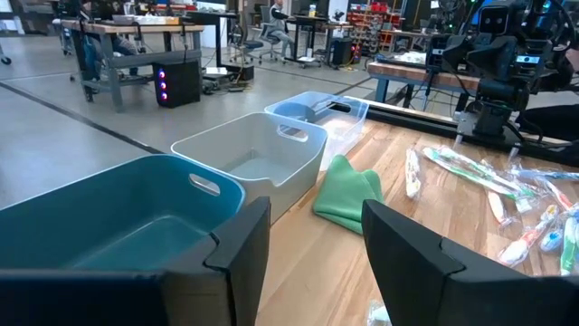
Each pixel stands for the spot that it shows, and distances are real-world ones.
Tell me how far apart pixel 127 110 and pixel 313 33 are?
389.4 cm

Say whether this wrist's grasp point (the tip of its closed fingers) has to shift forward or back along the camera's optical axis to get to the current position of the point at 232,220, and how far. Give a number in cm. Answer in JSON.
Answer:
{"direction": "back", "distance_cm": 2.4}

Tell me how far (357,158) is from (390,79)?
1.350 meters

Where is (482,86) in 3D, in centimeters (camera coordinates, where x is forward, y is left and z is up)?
(61.5, -40.6, 16.7)

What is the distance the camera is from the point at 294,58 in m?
6.053

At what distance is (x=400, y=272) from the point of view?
3.00 inches

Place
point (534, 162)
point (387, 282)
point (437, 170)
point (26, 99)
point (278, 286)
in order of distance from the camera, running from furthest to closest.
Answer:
point (26, 99) → point (534, 162) → point (437, 170) → point (278, 286) → point (387, 282)

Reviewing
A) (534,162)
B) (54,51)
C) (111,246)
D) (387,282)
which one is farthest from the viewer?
(54,51)

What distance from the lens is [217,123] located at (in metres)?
3.107

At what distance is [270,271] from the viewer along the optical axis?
0.297 meters

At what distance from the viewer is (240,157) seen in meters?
0.478

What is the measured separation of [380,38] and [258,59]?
2395 millimetres

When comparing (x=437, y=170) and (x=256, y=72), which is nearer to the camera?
(x=437, y=170)

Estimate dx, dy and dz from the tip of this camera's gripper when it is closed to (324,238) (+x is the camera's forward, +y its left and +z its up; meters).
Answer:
(0.237, -0.029, -0.067)

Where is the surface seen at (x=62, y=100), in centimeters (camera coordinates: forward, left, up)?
(333.1, 262.8, 74.0)

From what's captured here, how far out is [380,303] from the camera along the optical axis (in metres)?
0.272

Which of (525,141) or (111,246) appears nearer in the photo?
(111,246)

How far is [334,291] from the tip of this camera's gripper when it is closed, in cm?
20.2

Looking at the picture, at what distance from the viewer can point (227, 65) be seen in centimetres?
479.4

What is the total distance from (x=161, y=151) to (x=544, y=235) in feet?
8.228

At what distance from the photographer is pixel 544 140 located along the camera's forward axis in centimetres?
64.9

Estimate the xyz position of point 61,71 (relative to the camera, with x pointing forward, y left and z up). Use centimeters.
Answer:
(434.4, 345.5, 140.0)

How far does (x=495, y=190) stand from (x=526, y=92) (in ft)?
0.828

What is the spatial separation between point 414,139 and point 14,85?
5010 mm

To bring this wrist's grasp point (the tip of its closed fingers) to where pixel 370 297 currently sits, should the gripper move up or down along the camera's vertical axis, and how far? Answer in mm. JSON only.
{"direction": "down", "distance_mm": 106}

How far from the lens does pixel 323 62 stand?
6.089m

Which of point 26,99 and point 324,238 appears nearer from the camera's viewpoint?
point 324,238
